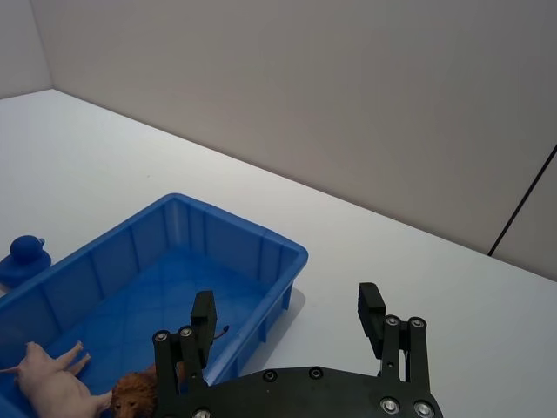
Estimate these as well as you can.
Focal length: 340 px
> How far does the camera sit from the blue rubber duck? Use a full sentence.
The blue rubber duck appears at a camera distance of 0.346 m.
